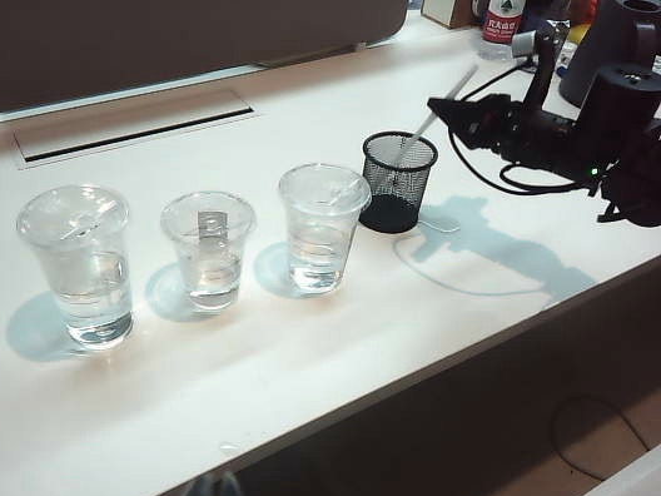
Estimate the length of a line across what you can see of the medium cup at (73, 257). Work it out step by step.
Actual span: about 15.5 cm
Edges: (70, 185), (77, 340)
Span in pixels = sqrt((77 - 70)^2 + (340 - 185)^2) = 155 px
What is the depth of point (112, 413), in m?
0.53
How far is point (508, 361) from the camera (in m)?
1.44
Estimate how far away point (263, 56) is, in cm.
107.4
